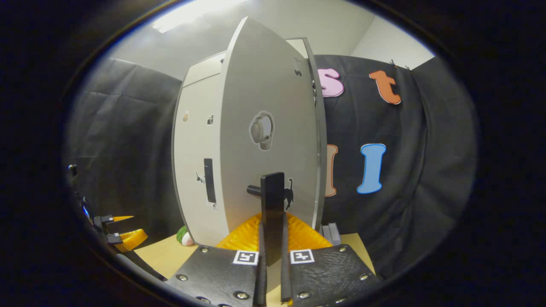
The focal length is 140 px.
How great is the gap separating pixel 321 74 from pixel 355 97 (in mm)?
244

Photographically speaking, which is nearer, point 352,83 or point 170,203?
point 352,83

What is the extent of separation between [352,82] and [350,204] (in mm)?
770

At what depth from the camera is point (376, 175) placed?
1.859ft

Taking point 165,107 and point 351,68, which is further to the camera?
point 165,107

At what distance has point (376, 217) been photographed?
1.884 ft

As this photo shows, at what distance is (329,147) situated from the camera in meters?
0.645

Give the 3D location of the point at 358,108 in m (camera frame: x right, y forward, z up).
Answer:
(0.438, 0.571, 0.285)

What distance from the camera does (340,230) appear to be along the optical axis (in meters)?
0.659

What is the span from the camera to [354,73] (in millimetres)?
553

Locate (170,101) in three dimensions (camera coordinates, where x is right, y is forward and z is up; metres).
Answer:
(-0.945, 0.881, 0.576)

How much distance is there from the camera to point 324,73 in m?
0.611

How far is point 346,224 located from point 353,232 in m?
0.110

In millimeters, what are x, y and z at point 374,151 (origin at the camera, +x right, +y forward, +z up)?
(508, 563, 32)

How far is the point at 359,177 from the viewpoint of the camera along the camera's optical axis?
604 millimetres

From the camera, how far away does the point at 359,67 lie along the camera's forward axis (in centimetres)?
53.6

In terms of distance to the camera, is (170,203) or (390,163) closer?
(390,163)

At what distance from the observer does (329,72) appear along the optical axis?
0.600 meters

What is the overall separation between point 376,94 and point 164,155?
155.1cm

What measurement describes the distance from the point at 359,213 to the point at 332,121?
1.996 ft

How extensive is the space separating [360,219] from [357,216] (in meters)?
0.040
